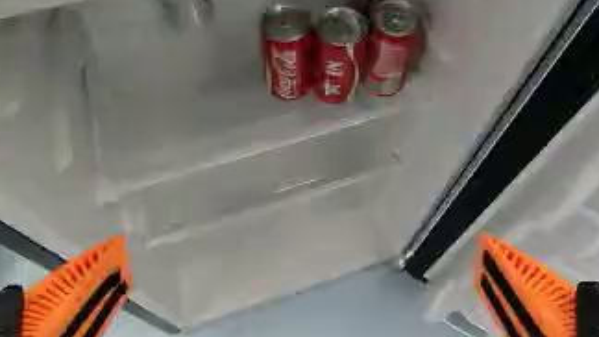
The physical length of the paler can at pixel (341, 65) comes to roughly 0.098 meters.
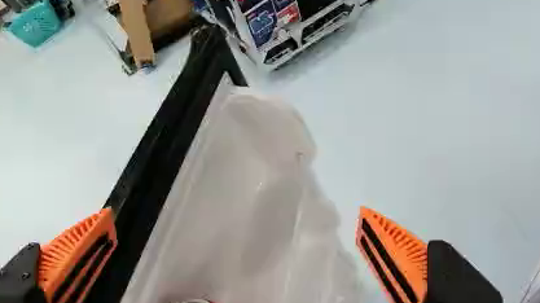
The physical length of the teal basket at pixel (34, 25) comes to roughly 0.494 meters.
